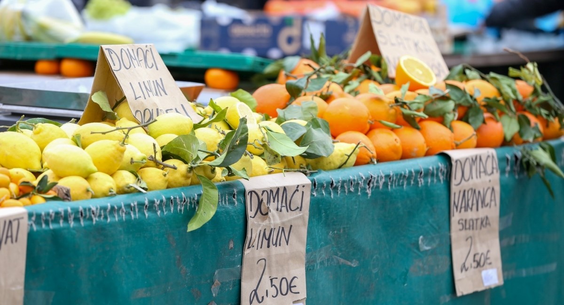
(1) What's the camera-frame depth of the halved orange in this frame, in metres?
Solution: 1.91 m
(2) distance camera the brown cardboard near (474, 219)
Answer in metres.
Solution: 1.75 m
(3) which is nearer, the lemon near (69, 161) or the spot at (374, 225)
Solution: The lemon near (69, 161)
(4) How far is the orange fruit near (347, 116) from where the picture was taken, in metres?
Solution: 1.62 m
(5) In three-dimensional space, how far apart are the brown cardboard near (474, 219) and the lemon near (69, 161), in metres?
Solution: 0.79 m
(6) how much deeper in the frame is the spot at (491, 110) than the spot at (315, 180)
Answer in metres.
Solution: 0.40 m
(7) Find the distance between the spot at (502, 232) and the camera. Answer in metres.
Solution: 1.82 m
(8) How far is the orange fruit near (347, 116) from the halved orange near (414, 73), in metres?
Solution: 0.34 m
